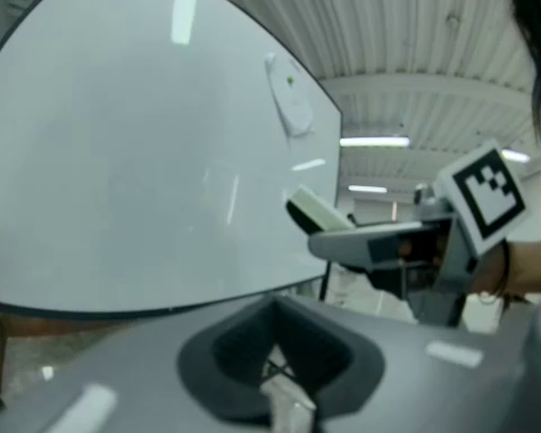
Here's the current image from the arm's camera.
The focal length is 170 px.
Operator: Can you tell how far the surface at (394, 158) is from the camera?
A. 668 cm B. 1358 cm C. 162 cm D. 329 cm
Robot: D. 329 cm
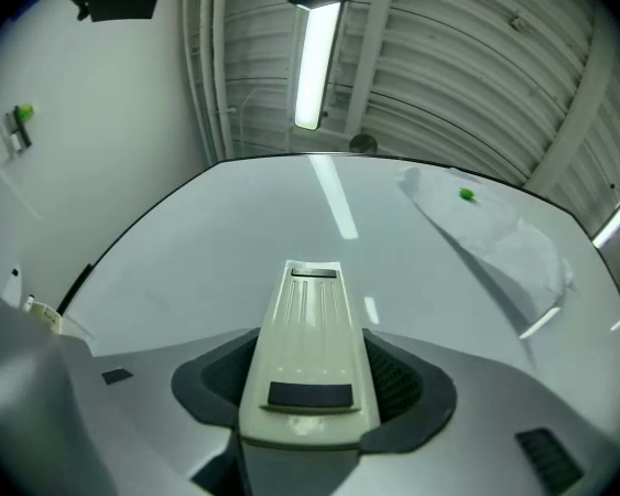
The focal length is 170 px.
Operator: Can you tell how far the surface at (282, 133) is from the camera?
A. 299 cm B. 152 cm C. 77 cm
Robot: B. 152 cm
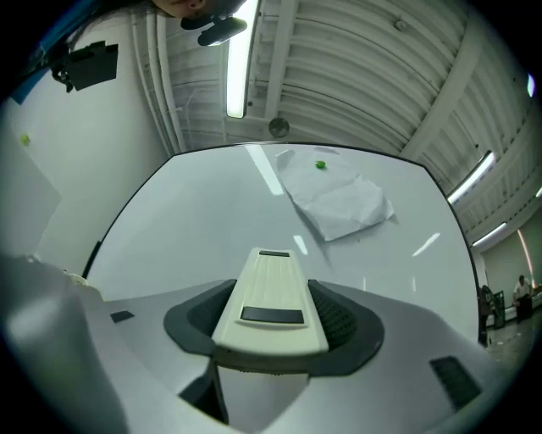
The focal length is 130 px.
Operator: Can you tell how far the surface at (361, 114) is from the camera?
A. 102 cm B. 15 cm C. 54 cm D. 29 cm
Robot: A. 102 cm
